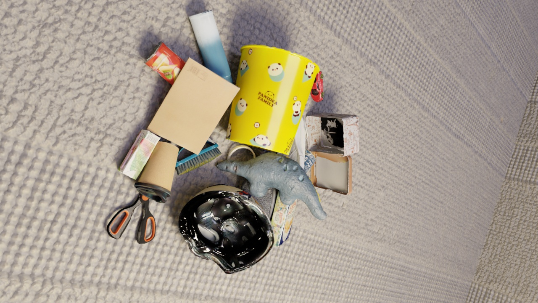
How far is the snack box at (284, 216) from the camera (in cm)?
124.1
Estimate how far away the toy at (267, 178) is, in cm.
111.6
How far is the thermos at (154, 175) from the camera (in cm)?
98.1
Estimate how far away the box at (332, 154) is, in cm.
130.9
